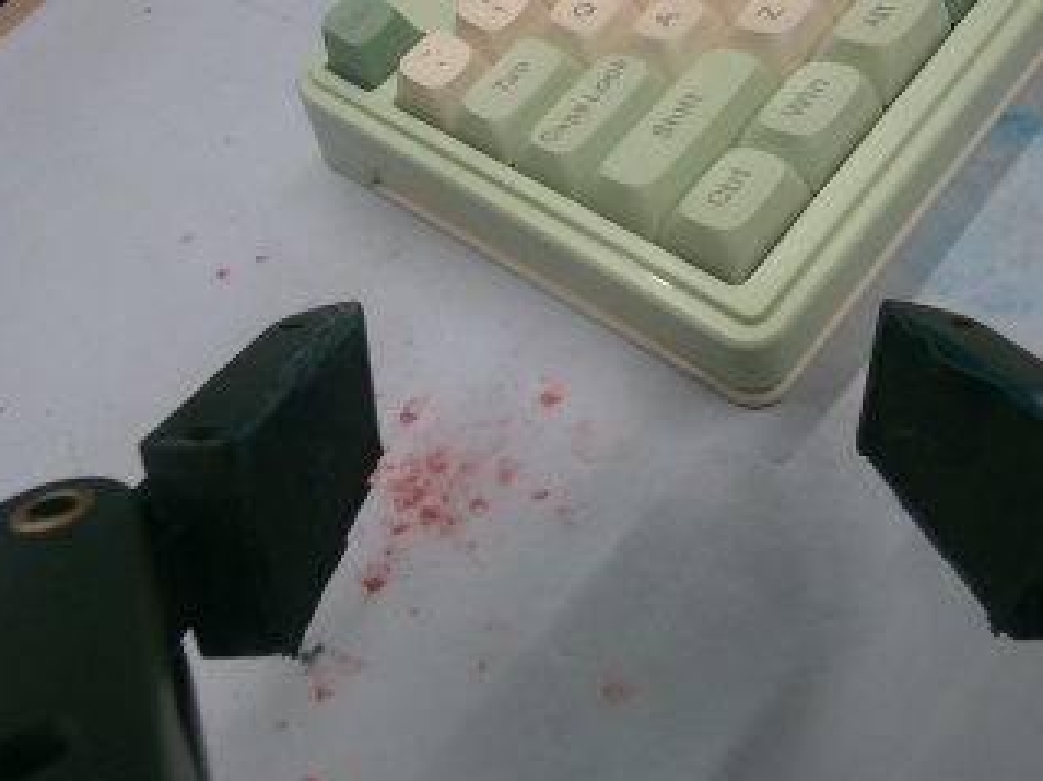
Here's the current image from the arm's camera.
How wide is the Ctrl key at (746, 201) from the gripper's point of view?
1.7cm
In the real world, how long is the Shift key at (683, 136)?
4.0cm
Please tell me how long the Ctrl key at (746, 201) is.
2.3cm
